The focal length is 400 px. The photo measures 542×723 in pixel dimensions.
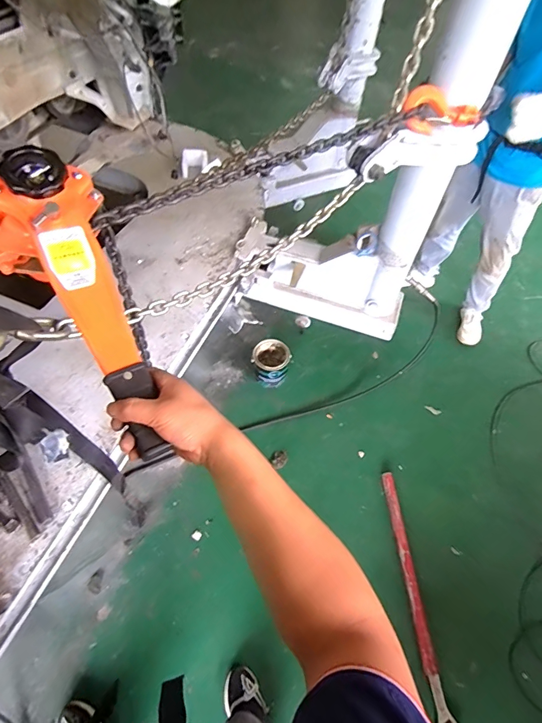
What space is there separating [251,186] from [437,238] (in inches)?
36.01

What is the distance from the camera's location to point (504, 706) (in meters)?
1.209

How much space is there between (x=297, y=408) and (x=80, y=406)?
0.891m

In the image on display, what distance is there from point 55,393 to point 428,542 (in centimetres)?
137.4

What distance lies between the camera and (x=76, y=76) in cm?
103.2

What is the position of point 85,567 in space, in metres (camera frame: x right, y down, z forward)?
(-0.637, 0.708, 1.373)

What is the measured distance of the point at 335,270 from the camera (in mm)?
1452

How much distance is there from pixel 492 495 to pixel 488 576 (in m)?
0.306

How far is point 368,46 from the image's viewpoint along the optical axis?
164.6cm

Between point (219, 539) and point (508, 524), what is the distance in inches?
42.54

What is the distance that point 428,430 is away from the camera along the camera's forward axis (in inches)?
66.59

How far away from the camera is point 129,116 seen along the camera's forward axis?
118.1cm

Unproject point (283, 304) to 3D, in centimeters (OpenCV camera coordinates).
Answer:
(5.2, -23.2, 163.0)

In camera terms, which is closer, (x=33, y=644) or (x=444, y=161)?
(x=444, y=161)

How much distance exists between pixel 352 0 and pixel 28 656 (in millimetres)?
2483

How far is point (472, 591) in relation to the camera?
4.525 feet

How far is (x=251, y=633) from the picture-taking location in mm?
1269

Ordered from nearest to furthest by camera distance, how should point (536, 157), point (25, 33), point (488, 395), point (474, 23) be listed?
point (474, 23) < point (25, 33) < point (536, 157) < point (488, 395)

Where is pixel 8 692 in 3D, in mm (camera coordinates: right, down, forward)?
(-771, 972, 1174)

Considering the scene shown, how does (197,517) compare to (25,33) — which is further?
(197,517)

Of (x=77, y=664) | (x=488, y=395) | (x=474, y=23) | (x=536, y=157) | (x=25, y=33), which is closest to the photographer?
(x=474, y=23)

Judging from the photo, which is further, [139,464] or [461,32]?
[139,464]

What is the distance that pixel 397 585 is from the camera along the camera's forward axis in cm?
136.1
